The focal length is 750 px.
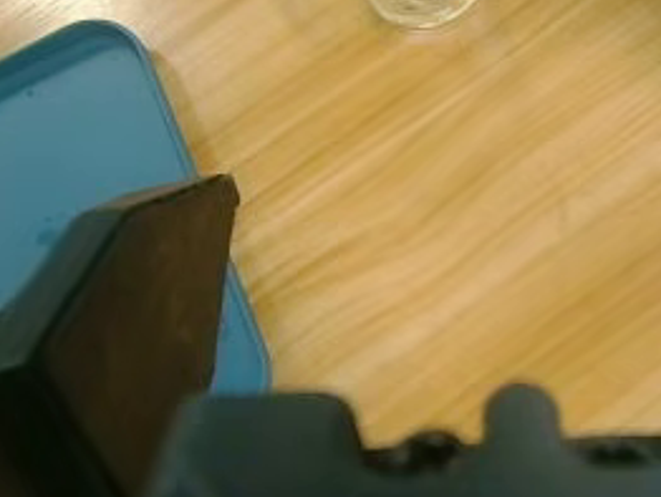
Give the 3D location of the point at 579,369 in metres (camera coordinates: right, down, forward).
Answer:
(0.110, 0.055, 0.324)

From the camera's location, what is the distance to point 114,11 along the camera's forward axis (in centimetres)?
44.2

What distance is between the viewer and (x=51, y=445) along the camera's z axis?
0.087 meters

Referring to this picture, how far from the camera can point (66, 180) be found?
428 millimetres

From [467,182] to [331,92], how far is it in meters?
0.087

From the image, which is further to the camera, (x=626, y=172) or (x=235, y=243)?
(x=235, y=243)

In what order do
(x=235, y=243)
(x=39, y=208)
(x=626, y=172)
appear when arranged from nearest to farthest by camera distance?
1. (x=626, y=172)
2. (x=235, y=243)
3. (x=39, y=208)

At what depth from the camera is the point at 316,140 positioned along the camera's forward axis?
0.389 m

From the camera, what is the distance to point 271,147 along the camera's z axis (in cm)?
39.7

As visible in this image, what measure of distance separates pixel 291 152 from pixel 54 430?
0.313 meters

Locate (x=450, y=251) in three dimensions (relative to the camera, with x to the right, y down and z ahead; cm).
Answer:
(5.6, 0.1, 35.5)

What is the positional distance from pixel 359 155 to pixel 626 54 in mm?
142

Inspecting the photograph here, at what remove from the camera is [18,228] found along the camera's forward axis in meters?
0.432

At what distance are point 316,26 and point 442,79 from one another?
0.246 ft

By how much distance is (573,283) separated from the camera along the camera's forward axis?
1.087 feet

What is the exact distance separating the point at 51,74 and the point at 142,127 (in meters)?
0.063

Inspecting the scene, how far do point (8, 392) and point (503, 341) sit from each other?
0.915ft

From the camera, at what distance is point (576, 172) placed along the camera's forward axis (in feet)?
1.116

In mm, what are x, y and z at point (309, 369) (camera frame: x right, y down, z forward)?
(-9, 57, 368)

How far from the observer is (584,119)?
0.344m

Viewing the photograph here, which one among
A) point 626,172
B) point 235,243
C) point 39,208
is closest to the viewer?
point 626,172

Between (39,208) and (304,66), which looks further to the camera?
(39,208)

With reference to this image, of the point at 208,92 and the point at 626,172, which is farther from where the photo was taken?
the point at 208,92
